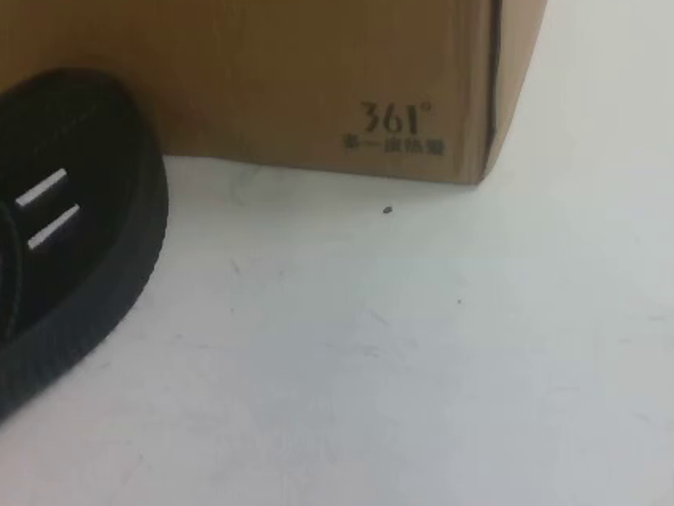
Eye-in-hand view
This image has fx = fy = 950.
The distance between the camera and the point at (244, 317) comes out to 299 mm.
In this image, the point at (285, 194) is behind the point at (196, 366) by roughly 57 mm.
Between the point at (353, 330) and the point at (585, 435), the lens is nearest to the point at (585, 435).
